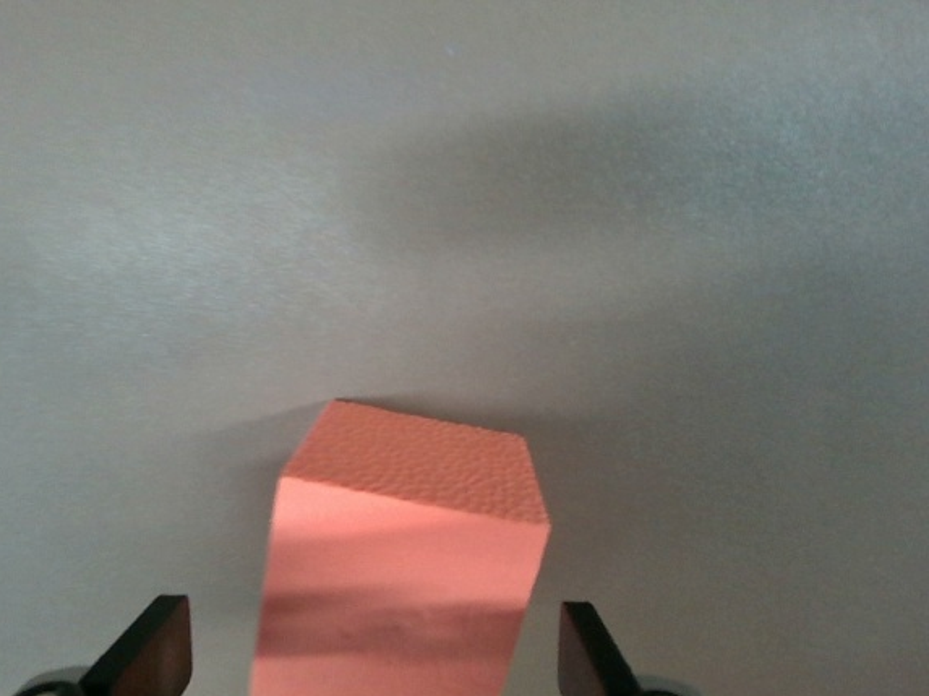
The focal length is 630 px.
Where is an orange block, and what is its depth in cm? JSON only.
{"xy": [412, 528], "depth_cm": 13.8}
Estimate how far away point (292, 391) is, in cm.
19.2
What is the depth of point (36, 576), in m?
0.213
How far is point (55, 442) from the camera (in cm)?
20.0
